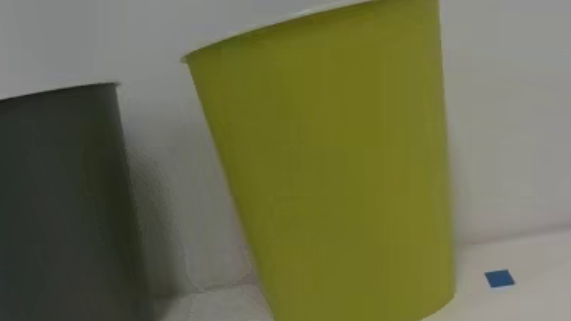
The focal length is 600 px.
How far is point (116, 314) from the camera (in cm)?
51.9
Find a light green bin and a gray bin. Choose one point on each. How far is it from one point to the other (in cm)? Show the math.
Light green bin: at (335, 170), depth ~ 42.1 cm
Gray bin: at (38, 237), depth ~ 47.2 cm
Offset across the image ~ 23.1 cm
Depth offset = 47.2 - 42.1 = 5.1 cm
Straight-line distance = sqrt(offset across the image**2 + depth offset**2) = sqrt(23.1**2 + 5.1**2) = 23.7 cm
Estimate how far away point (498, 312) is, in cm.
44.1
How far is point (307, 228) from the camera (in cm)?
44.2
